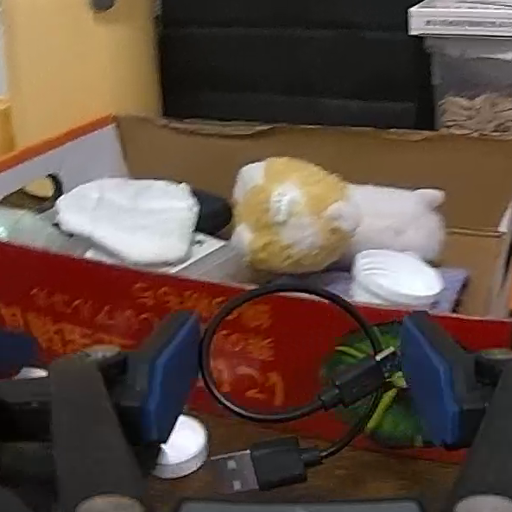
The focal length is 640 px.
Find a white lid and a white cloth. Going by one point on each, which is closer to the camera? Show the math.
White lid: pixel (395, 277), depth ~ 28.0 cm
White cloth: pixel (127, 218), depth ~ 32.5 cm
Compare the depths: 28.0 < 32.5
Answer: white lid
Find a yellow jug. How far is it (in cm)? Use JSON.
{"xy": [76, 15], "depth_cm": 48.5}
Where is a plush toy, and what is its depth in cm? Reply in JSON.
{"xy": [300, 214], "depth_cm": 28.7}
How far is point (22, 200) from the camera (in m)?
0.410
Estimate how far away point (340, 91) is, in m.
0.573
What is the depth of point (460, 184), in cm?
42.3
